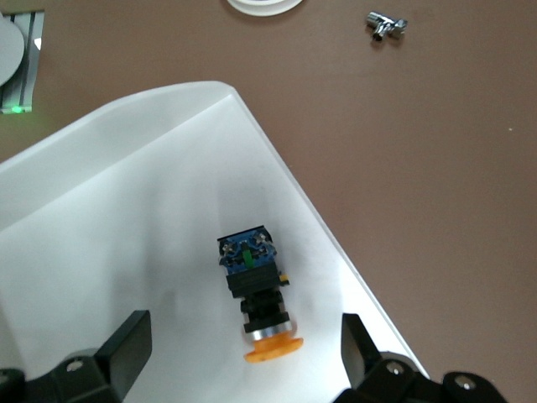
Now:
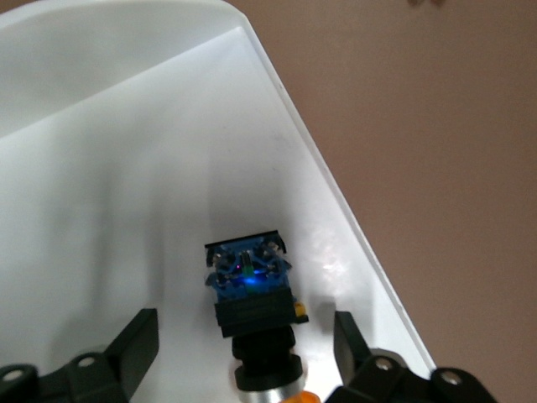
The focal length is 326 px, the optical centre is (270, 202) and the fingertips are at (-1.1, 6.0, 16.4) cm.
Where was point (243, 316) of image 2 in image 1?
[245, 282]
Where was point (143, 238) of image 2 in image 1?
[176, 240]
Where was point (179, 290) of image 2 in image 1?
[202, 269]
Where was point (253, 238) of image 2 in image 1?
[248, 231]
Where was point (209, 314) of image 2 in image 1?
[223, 283]
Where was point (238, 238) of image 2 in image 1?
[238, 233]
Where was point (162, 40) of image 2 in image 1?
[178, 111]
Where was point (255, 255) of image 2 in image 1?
[250, 243]
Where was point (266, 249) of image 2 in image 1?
[257, 238]
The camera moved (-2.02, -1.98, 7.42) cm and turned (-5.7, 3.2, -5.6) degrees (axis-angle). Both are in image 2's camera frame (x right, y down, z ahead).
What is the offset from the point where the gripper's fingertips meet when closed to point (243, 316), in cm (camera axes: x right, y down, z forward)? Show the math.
In image 1: (245, 282)
Lens distortion: small
With the camera's turn undone = (245, 282) rotated by (5.7, -3.2, 5.6) degrees = (221, 245)
Parallax in y = 245 - 316 = -71 px
Pixels from centre = 245 - 202 = 43 px
Depth = (focal length * move down - pixels from centre * move ahead) / parallax = (326 * (-1.98) - 43 * 7.42) / (-71) = (-645.48 - 319.06) / (-71) = -964.54 / (-71) = 13.6 cm
Right of the camera = (x - centre x) * depth / focal length = (243 - 270) * 13.6 / 326 = -1.1 cm
Down from the camera = (y - centre y) * depth / focal length = (316 - 202) * 13.6 / 326 = 4.8 cm
From the fingertips = (right, down, depth) - fingertips = (-1.1, 4.8, 13.6) - (-1.1, 6.0, 16.4) = (0.0, -1.2, -2.8) cm
Between the fingers? maybe
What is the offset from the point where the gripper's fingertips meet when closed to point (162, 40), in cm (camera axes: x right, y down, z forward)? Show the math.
In image 1: (178, 111)
Lens distortion: small
With the camera's turn undone = (178, 111) rotated by (5.7, -3.2, 5.6) degrees = (166, 63)
Parallax in y = 63 - 40 = 23 px
Pixels from centre = 63 - 202 = -139 px
Depth = (focal length * move down - pixels from centre * move ahead) / parallax = (326 * (-1.98) - (-139) * 7.42) / 23 = (-645.48 - (-1031.38)) / 23 = 385.9 / 23 = 16.8 cm
Right of the camera = (x - centre x) * depth / focal length = (162 - 270) * 16.8 / 326 = -5.6 cm
Down from the camera = (y - centre y) * depth / focal length = (40 - 202) * 16.8 / 326 = -8.3 cm
From the fingertips = (right, down, depth) - fingertips = (-5.6, -8.3, 16.8) - (-1.1, 6.0, 16.4) = (-4.5, -14.3, 0.4) cm
Between the fingers? no
